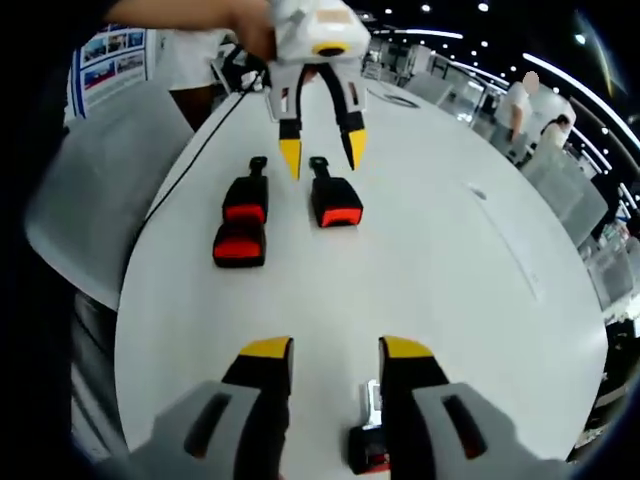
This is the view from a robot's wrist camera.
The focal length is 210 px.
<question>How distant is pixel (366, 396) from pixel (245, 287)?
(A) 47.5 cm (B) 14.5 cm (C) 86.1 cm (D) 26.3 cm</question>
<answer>B</answer>
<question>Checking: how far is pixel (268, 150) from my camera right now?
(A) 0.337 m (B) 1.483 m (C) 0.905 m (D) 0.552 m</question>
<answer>A</answer>
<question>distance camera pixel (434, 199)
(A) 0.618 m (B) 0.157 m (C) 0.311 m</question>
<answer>C</answer>
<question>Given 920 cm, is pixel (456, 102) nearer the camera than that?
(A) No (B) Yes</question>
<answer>B</answer>
